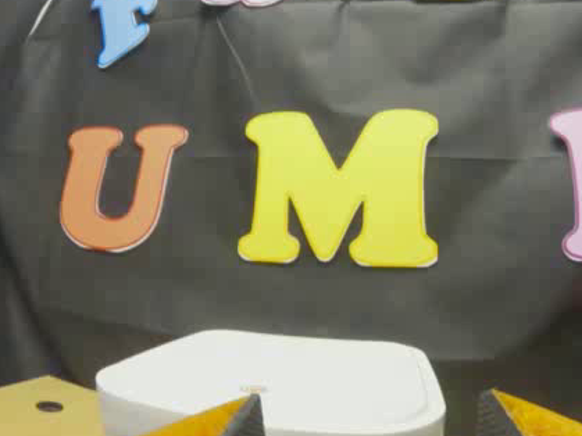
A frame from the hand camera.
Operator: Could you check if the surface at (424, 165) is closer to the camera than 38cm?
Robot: no
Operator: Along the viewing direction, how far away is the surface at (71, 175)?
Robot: 95.3cm
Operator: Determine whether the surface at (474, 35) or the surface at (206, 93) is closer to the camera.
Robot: the surface at (474, 35)
